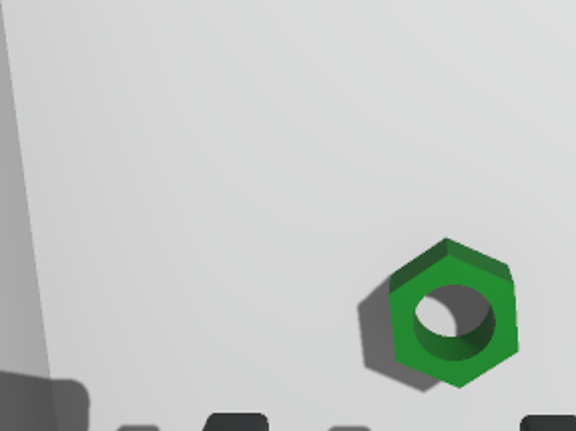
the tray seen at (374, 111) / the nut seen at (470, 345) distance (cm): 5.4
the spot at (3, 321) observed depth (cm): 18.4
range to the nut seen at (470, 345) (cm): 18.2
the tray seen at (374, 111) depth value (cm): 18.0
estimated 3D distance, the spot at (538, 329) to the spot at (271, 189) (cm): 6.7
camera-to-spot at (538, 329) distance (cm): 18.6
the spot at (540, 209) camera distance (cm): 18.0
